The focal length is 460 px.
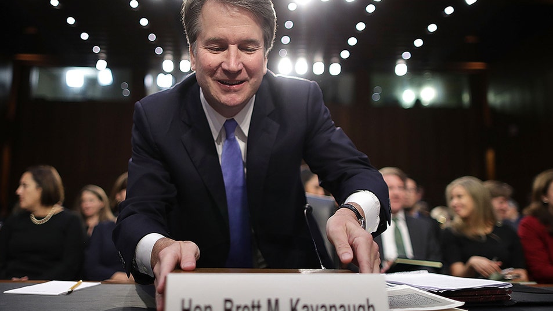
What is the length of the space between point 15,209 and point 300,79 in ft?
9.75

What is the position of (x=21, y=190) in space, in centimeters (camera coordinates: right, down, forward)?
(-183, 25, 321)

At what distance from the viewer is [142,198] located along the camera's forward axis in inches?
41.7

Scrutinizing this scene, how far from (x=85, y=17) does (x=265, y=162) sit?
668 cm

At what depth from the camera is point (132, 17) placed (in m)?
6.92

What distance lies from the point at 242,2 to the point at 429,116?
9186 mm

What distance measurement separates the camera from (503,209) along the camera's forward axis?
4644mm

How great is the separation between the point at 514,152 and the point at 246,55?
894 cm

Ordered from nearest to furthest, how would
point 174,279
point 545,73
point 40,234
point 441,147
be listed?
point 174,279 < point 40,234 < point 545,73 < point 441,147

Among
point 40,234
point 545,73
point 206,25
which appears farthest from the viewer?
point 545,73

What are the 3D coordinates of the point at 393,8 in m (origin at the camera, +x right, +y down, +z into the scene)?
(1.70, -2.14, 6.81)

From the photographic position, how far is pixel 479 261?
281 centimetres

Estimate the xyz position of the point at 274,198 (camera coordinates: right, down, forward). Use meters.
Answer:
(-0.01, 0.11, 1.24)

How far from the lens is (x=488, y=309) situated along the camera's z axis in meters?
0.96

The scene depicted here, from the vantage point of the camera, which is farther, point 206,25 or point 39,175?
point 39,175

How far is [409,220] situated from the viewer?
340 centimetres

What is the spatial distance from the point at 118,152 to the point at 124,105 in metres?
0.94

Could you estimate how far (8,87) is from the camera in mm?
8698

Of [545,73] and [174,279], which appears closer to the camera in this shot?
[174,279]

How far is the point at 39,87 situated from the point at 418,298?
32.0ft

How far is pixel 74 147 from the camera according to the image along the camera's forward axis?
29.1 ft

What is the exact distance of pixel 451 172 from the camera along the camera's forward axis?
31.2ft

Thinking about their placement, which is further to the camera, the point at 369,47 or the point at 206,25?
the point at 369,47
